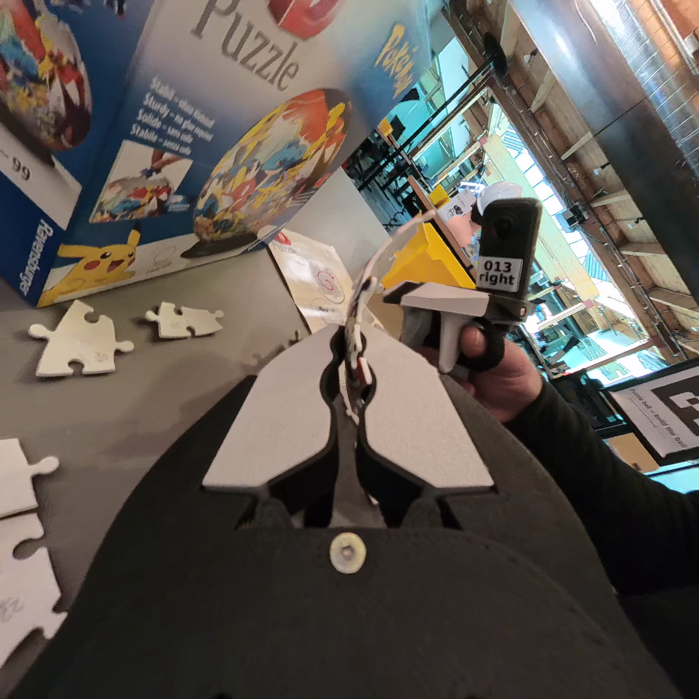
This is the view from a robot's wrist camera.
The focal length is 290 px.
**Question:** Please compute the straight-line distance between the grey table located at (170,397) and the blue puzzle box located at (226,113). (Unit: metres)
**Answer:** Around 0.129 metres

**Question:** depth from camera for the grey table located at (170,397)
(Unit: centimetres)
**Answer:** Around 15.1 centimetres

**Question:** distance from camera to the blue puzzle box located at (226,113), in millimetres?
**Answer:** Around 109 millimetres

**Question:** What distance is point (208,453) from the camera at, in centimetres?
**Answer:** Around 7.0 centimetres

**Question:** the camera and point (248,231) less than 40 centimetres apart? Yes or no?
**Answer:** Yes

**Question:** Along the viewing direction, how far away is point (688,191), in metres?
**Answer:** Around 2.783 metres

